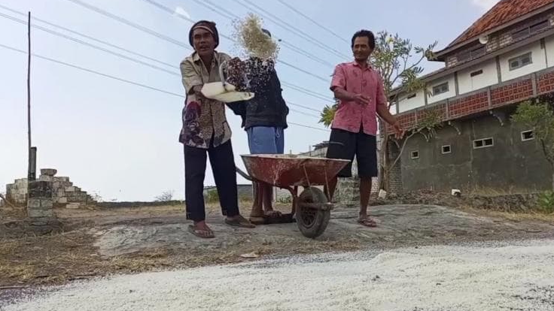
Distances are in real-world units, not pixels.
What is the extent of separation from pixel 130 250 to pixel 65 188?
9.67 meters

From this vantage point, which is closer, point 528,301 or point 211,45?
point 528,301

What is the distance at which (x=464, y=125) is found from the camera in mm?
14072

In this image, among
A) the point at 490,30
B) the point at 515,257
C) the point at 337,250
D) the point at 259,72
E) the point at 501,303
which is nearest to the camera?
the point at 501,303

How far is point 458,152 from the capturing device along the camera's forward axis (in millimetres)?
14136

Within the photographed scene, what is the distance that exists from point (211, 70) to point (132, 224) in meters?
1.33

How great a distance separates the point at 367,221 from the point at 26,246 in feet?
8.07

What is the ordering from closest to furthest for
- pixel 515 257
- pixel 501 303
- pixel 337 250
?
1. pixel 501 303
2. pixel 515 257
3. pixel 337 250

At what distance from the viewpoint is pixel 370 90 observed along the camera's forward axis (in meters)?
3.83

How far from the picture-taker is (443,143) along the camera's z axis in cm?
1477

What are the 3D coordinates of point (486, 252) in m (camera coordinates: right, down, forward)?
(1.15, 0.53, 2.54)

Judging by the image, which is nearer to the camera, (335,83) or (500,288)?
(500,288)

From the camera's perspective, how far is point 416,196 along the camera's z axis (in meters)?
7.50

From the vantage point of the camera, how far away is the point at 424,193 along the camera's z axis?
8067 millimetres

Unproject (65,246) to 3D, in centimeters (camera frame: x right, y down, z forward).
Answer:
(-134, 58, 294)

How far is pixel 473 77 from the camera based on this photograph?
1390 cm

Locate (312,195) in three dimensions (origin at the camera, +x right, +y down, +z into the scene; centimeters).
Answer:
(25, 28, 318)

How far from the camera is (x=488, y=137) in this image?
521 inches

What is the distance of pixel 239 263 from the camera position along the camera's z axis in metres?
2.41

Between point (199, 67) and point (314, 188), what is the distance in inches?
45.3

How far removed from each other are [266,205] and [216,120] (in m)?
0.91

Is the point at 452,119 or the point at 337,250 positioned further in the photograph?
the point at 452,119

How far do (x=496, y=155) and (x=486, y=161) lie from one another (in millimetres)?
378
